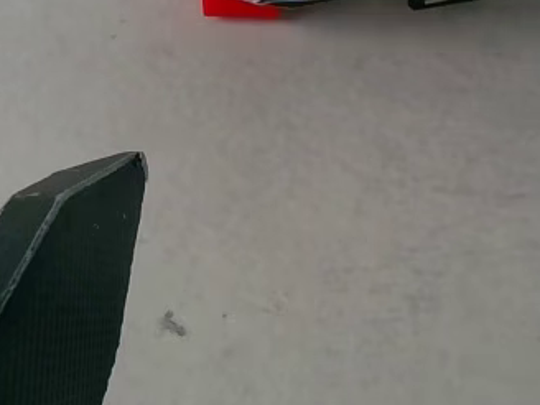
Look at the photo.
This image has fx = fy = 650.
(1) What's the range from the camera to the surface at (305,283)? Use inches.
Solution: 7.5
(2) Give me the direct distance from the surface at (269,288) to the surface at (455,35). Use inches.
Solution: 5.2
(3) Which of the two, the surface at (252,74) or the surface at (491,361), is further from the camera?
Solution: surface at (252,74)
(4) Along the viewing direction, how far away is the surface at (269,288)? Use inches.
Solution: 7.5
